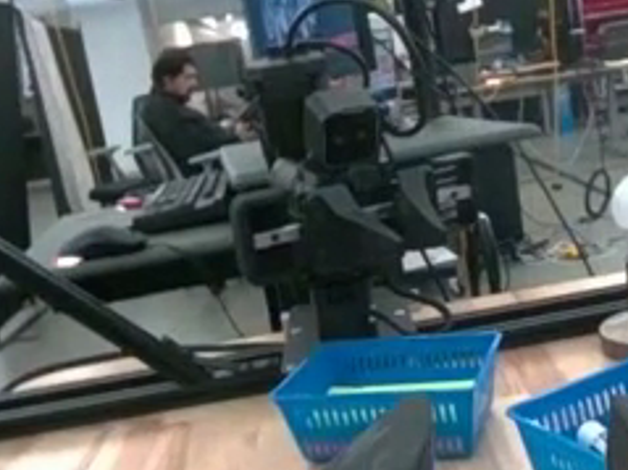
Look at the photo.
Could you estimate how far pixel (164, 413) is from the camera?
78.1 centimetres
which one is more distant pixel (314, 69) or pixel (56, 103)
pixel (56, 103)
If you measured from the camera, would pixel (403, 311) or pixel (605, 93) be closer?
pixel (403, 311)
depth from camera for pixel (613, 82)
408.8 centimetres
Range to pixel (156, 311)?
118.5 centimetres
